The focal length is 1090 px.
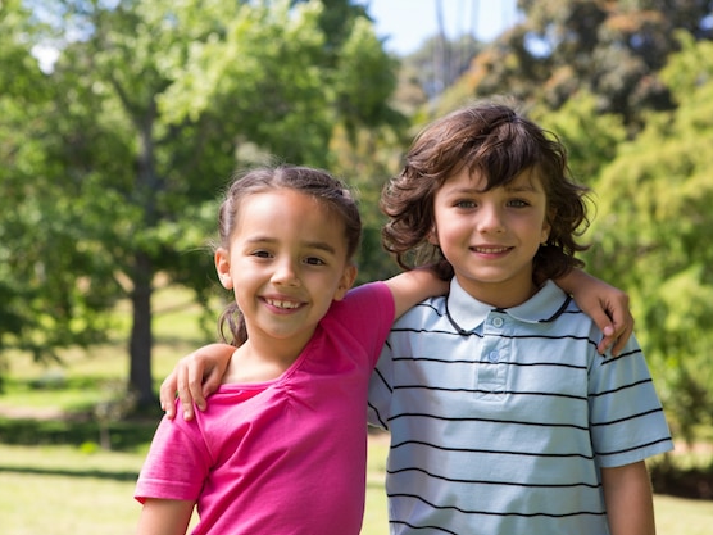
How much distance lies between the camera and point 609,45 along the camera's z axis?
2265 centimetres

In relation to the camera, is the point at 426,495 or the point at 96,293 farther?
the point at 96,293

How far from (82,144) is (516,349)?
58.2ft

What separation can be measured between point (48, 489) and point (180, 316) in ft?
67.3

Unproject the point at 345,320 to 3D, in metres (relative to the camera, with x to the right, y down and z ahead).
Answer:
(-0.02, 0.10, 2.08)

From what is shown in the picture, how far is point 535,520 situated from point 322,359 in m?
0.48

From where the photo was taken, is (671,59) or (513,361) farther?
(671,59)

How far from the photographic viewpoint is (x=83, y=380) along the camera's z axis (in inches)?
927

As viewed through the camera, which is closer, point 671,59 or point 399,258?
point 399,258

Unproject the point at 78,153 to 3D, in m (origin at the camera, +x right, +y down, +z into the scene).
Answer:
(-4.84, -1.99, 18.90)

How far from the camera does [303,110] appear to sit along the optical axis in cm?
1768

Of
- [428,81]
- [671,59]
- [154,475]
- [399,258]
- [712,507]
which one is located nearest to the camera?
[154,475]

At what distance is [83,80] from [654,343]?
34.8ft

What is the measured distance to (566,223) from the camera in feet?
7.19

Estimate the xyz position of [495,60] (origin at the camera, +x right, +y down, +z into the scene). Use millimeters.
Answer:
(3053, -4530, 23835)

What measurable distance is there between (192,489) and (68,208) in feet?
50.8

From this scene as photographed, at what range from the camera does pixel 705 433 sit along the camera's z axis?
1307cm

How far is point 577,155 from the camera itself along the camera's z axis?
15.6m

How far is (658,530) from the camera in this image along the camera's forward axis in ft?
27.0

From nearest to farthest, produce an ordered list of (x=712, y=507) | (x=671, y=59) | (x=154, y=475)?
(x=154, y=475) < (x=712, y=507) < (x=671, y=59)

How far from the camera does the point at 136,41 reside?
17.8 metres

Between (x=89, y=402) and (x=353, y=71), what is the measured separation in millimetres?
8160

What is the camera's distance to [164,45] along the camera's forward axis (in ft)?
58.4
